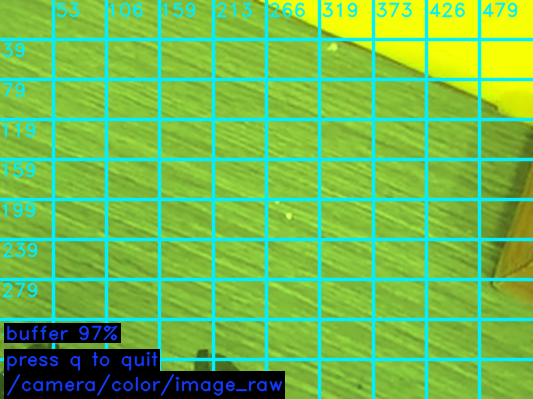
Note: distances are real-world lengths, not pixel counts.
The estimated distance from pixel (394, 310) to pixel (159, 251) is 81 mm.
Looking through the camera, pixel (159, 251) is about 250 mm away.
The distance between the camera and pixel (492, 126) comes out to 294 mm.
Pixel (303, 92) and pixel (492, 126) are 70 mm apart.
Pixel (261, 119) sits 278 mm from the camera.
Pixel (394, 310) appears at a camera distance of 257 mm.
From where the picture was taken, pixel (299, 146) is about 276 mm away.
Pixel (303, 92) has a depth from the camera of 286 mm.
